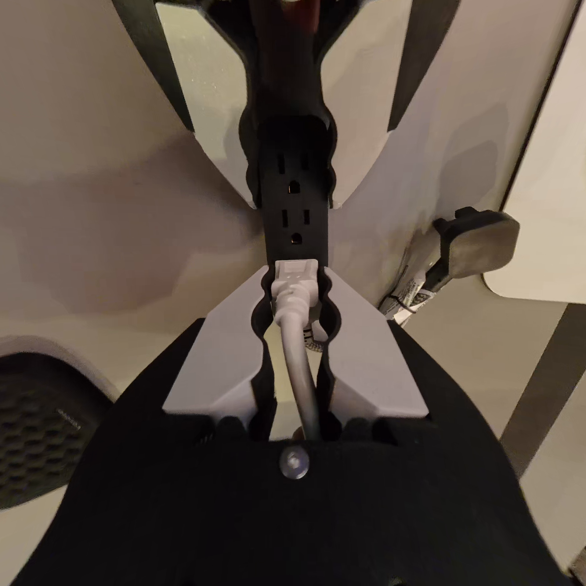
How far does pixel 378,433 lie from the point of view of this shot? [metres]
0.063 m
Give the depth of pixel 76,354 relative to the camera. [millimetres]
199 mm
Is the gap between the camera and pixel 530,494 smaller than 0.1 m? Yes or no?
no
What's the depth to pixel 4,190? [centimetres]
15.5 cm
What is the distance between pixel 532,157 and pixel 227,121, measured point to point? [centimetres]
18.5 cm
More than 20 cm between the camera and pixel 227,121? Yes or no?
no
